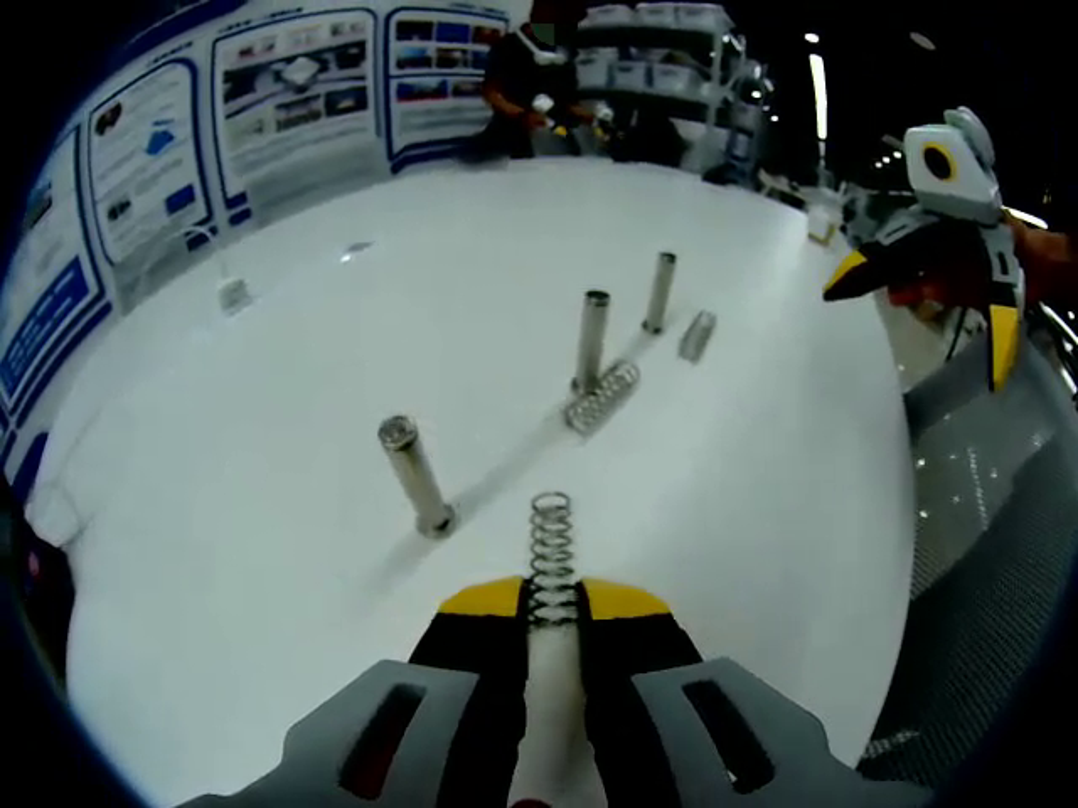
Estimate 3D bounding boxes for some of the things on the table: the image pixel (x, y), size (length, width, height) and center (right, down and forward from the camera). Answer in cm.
metal cylindrical pin: [400, 438], [1.2, 1.1, 5.8], [-4.0, 2.9, 11.5] cm

